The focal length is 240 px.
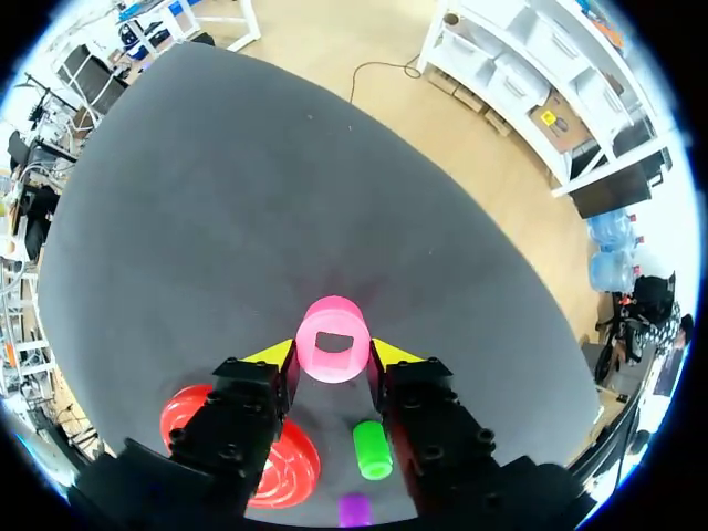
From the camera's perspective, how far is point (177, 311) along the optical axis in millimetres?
170

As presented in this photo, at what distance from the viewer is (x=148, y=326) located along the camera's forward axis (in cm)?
16.8

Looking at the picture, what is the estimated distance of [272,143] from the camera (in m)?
0.179

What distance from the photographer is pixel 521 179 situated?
918mm

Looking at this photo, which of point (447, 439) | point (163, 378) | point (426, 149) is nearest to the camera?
point (447, 439)

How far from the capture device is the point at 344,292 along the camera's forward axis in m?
0.173

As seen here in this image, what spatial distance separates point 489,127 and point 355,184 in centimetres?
128.5

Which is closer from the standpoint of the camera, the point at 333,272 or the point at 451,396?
the point at 451,396

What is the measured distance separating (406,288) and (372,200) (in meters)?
0.072

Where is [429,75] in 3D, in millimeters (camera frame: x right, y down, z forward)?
(505, -1036, 951)

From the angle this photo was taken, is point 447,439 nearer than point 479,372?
Yes

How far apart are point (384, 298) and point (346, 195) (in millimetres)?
84

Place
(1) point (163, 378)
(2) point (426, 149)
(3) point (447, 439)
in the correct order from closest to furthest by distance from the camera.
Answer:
(3) point (447, 439), (1) point (163, 378), (2) point (426, 149)

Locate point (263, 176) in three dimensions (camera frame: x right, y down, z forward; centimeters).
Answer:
(-6.3, -6.8, 17.7)

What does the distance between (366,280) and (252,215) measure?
0.103 meters

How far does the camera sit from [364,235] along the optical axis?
0.575 ft

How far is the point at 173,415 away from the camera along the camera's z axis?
140 millimetres

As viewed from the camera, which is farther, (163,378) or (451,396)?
(163,378)

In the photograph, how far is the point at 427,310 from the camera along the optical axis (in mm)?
172

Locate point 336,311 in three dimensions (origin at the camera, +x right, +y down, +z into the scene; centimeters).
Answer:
(-0.2, 2.5, 10.9)

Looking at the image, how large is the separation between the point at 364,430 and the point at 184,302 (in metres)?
0.190

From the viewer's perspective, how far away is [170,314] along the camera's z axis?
169mm

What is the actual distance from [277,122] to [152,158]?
0.499ft
